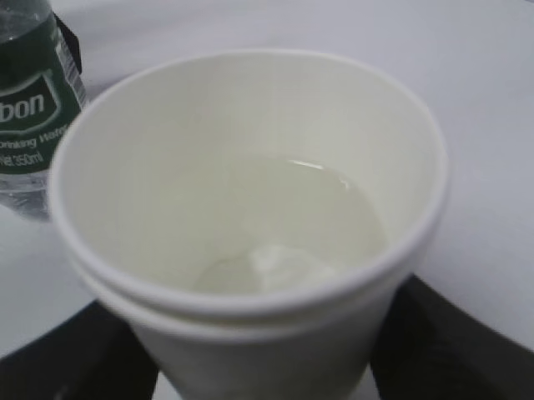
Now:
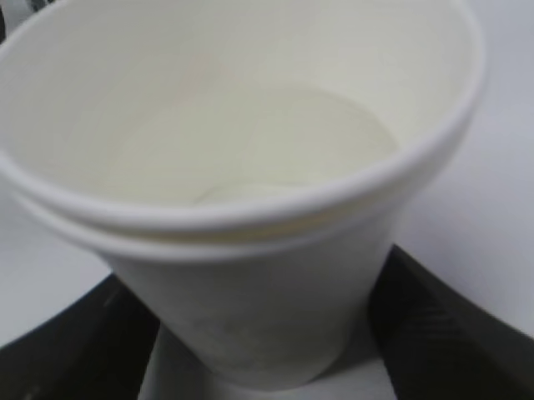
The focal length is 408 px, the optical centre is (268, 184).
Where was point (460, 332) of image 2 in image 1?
on the gripper
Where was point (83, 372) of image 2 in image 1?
on the gripper
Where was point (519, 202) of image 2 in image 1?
[461, 287]
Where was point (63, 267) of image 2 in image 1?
hidden
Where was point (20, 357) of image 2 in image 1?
on the gripper
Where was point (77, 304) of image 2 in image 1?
on the gripper
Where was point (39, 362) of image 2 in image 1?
on the gripper
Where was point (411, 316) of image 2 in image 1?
on the gripper
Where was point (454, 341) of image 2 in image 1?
on the gripper
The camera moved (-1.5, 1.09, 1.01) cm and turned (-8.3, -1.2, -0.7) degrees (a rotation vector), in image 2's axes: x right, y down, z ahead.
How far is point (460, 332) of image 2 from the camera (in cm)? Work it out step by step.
Same point in image 1: it moves with the camera, so can't triangulate
Depth by eye ~ 7.6 cm
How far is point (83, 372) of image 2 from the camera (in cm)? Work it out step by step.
Same point in image 1: it moves with the camera, so can't triangulate
Depth by eye ~ 7.3 cm
